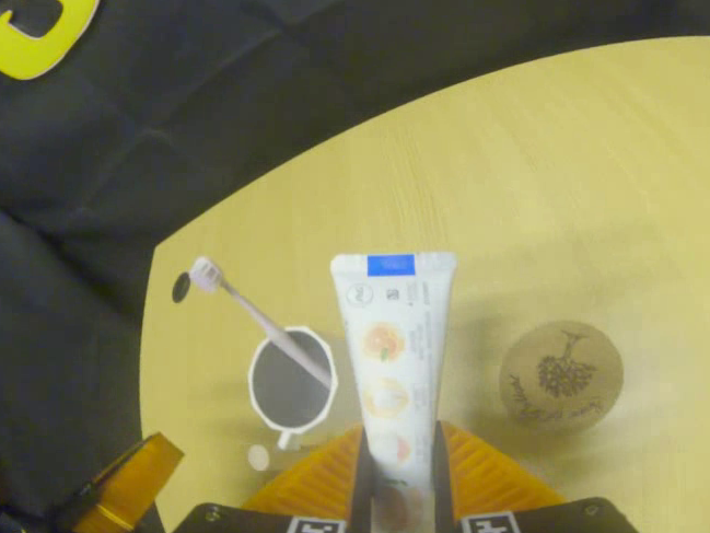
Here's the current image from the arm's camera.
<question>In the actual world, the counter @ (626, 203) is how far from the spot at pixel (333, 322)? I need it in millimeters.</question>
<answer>321</answer>
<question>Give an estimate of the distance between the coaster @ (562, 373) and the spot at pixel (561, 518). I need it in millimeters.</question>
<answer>200</answer>
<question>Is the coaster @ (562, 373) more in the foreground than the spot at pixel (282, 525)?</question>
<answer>No</answer>
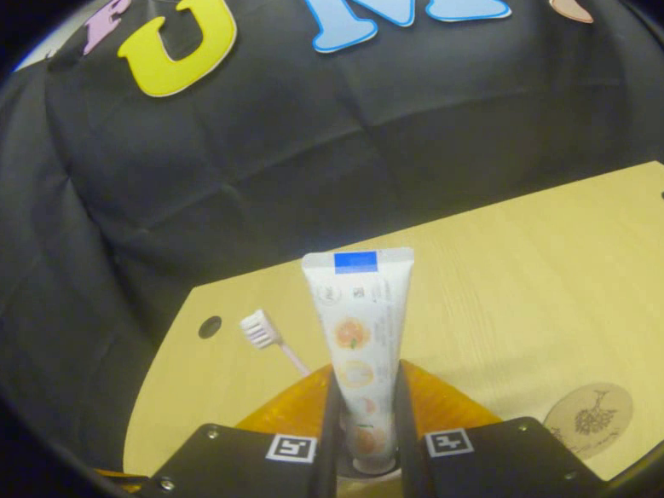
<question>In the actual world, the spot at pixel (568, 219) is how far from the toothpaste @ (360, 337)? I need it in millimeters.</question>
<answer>378</answer>
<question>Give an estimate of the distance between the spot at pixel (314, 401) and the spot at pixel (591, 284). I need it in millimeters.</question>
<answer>300</answer>
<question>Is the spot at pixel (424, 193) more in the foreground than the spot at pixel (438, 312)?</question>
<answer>No</answer>
